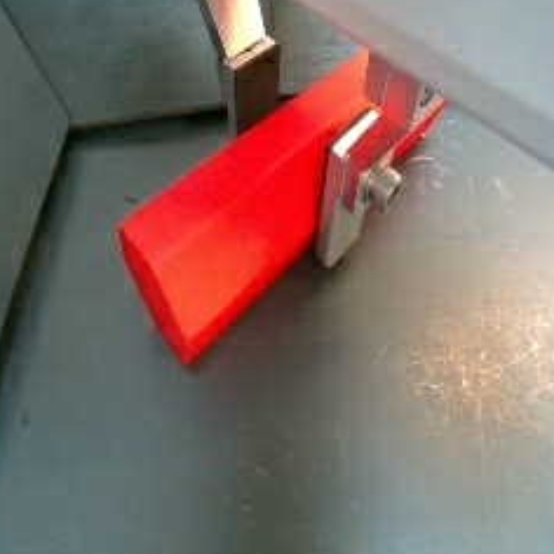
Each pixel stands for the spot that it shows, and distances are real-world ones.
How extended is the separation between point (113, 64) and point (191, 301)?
0.137 meters

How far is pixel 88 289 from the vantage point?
143 millimetres

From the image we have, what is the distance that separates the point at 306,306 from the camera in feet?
0.451

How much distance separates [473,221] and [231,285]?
11.0cm

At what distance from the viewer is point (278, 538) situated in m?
0.098

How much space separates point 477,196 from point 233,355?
0.403 feet

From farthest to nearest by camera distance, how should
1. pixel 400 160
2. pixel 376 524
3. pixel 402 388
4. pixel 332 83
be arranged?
pixel 400 160, pixel 332 83, pixel 402 388, pixel 376 524

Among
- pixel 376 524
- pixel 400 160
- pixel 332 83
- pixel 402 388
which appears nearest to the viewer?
pixel 376 524

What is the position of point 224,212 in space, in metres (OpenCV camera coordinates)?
(-0.015, -0.014, 0.107)

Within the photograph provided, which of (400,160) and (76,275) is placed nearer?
(76,275)

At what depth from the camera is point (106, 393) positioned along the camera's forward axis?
0.120 meters

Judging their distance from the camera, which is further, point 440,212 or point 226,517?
point 440,212

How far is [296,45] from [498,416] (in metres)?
0.159

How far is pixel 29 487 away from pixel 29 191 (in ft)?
0.308

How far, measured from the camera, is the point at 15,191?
14.7 centimetres

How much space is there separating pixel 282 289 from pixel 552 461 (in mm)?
92

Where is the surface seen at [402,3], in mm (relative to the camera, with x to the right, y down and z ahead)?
(20, -33, 59)

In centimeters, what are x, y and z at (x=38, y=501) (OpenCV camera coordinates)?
(-6.8, 4.8, 10.3)

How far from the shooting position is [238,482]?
106 millimetres

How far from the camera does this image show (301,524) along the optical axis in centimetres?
10.0

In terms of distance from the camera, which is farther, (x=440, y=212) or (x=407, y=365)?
(x=440, y=212)

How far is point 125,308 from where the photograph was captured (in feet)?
0.453

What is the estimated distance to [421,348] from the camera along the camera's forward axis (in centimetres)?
12.7
